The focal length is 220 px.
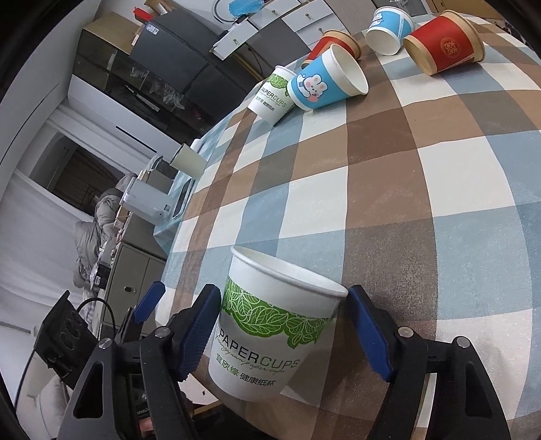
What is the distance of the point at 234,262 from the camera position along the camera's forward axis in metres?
0.109

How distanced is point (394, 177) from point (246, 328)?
0.472ft

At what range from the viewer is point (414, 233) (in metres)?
0.115

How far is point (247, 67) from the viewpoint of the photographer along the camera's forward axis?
175.1 centimetres

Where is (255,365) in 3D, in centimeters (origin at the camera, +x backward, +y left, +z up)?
(-9.1, 0.8, -7.3)

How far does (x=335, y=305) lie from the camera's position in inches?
3.93

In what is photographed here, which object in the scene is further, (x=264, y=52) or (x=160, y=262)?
(x=264, y=52)

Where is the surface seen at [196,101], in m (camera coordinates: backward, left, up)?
(-1.874, 0.769, 1.220)

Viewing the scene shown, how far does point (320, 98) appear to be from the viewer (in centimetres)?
22.5

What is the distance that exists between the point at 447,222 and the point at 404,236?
3.2 cm

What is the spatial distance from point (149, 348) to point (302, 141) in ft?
0.816

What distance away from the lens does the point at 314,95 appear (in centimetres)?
22.3

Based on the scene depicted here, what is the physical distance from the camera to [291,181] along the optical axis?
0.734 feet

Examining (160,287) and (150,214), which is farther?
(150,214)

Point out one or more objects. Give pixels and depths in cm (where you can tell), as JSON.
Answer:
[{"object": "checked tablecloth", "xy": [414, 203], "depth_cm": 12.3}, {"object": "green leaf band", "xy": [273, 329]}]

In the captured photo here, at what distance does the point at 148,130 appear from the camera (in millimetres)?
2429

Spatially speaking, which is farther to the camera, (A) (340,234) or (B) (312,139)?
(B) (312,139)

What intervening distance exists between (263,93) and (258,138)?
0.078m
